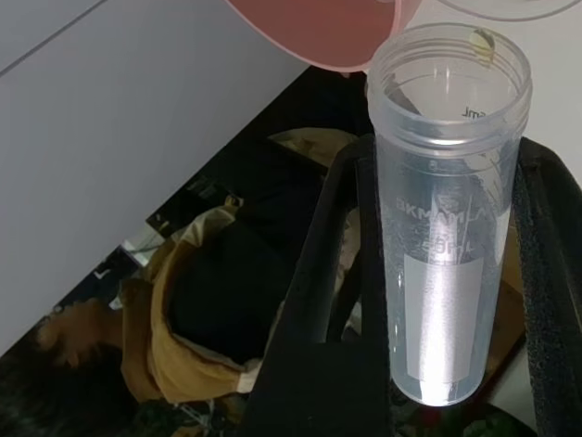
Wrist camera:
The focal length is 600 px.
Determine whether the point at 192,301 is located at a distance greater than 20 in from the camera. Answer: Yes.
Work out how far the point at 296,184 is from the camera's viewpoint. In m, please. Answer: 1.054 m.
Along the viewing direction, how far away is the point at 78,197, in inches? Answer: 24.2 in.
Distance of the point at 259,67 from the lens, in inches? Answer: 28.7 in.
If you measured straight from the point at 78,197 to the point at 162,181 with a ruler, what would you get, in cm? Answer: 15.0 cm.
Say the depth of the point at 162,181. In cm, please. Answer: 75.5 cm.
